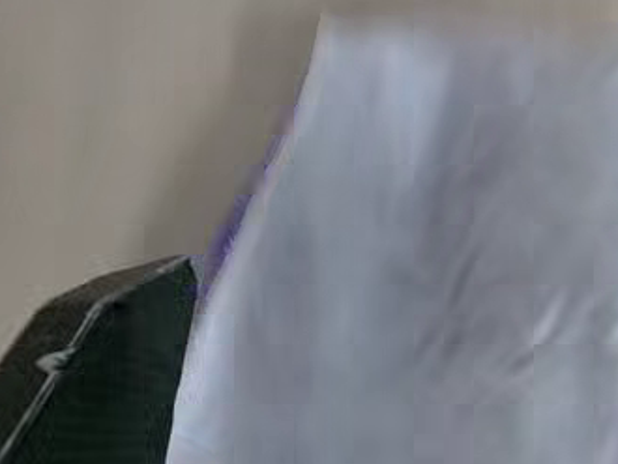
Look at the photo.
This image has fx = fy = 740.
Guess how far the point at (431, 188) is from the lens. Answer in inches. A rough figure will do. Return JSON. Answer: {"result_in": 7}
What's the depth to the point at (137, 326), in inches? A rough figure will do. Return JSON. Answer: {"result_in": 3}
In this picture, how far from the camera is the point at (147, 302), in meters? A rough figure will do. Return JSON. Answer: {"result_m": 0.09}
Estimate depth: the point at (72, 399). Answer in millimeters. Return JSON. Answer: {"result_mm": 71}
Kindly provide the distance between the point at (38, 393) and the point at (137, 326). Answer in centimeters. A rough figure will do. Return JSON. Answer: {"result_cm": 2}
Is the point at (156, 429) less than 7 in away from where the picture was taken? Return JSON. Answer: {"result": true}
